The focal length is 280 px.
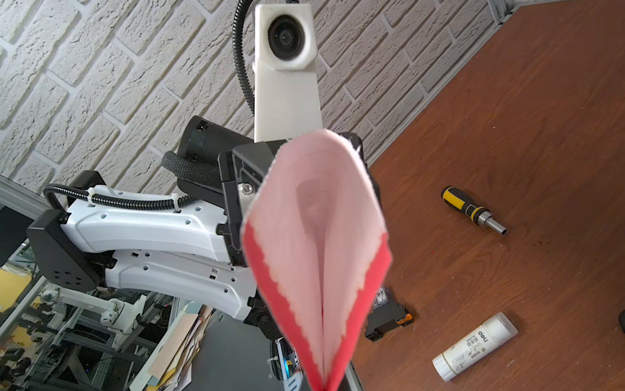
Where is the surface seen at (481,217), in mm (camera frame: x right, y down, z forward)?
(240, 29, 392)

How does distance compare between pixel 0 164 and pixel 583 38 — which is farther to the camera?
pixel 0 164

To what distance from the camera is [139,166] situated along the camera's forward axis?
2.070 feet

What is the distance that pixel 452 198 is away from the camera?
43.7cm

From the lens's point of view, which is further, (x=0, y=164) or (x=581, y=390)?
(x=0, y=164)

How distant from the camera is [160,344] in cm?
84.0

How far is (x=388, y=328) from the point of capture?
40.6 centimetres

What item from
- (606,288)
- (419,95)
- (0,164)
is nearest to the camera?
(606,288)

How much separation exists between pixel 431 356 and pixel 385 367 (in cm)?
6.8

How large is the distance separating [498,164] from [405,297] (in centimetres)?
25.1

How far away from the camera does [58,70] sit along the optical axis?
0.533 meters

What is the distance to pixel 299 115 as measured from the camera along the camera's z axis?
19.6 cm

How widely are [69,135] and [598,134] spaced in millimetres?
881

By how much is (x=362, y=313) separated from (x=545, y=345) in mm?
335

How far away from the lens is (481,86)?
1.893 ft

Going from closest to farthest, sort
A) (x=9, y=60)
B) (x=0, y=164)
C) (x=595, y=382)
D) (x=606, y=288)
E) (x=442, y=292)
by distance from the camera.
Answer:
(x=595, y=382) < (x=606, y=288) < (x=442, y=292) < (x=9, y=60) < (x=0, y=164)

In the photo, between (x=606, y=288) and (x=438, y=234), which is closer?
(x=606, y=288)

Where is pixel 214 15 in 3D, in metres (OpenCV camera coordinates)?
(-0.185, -0.318, 0.559)

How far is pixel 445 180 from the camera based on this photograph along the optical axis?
1.653ft

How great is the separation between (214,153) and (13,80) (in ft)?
1.739

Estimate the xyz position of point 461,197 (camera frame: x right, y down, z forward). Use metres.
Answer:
(0.229, 0.003, 0.427)

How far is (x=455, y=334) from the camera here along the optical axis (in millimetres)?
347

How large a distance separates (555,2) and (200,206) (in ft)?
2.505
